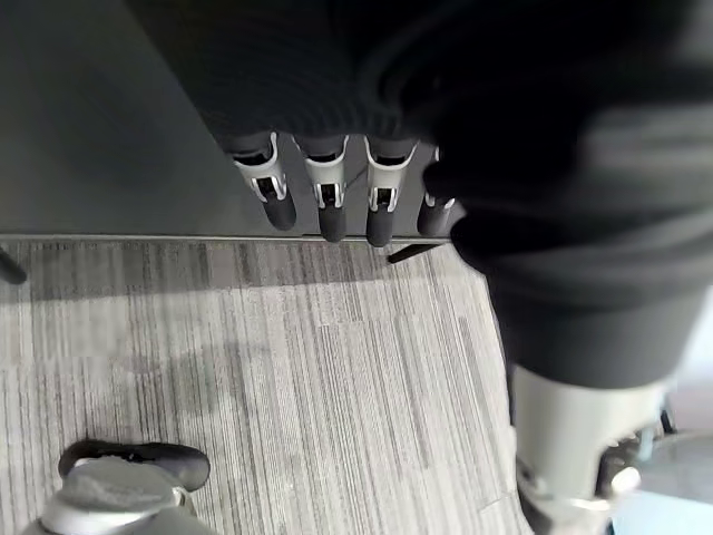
farther from camera: the spot at pixel (x=298, y=488) than the spot at pixel (x=484, y=310)? Return a boolean.
=> false
What distance separates the spot at pixel (x=377, y=242) from the camera?
=> 18.8cm
How far is the spot at pixel (x=134, y=358) from me, looking through this camera?
=> 54.2cm
